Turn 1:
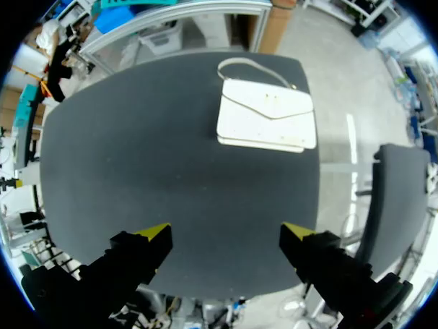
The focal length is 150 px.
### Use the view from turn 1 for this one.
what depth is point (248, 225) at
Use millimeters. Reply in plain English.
From the lens, point (248, 225) is about 324 mm away.

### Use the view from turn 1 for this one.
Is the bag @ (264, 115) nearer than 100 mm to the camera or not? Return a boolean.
False

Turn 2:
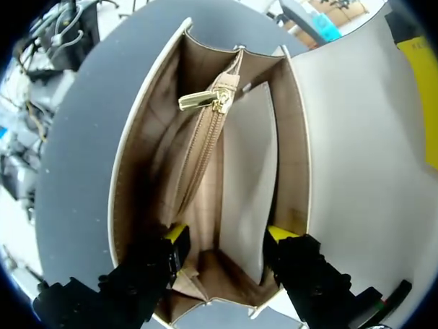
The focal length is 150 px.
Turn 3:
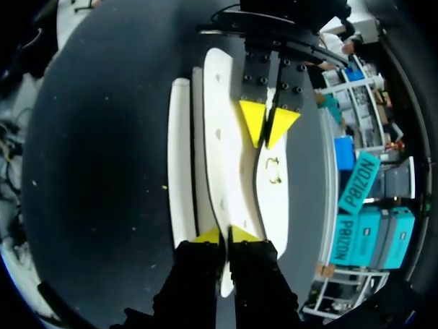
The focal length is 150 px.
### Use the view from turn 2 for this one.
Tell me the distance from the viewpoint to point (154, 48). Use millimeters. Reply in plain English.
Looking through the camera, point (154, 48) is about 175 mm away.

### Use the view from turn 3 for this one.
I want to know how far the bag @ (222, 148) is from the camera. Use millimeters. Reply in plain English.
The estimated depth of the bag @ (222, 148) from the camera is 109 mm.

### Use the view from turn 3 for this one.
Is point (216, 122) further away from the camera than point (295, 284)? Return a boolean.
False

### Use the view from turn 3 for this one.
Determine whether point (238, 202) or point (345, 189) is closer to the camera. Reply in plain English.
Measured from the camera, the closer of point (238, 202) and point (345, 189) is point (238, 202).

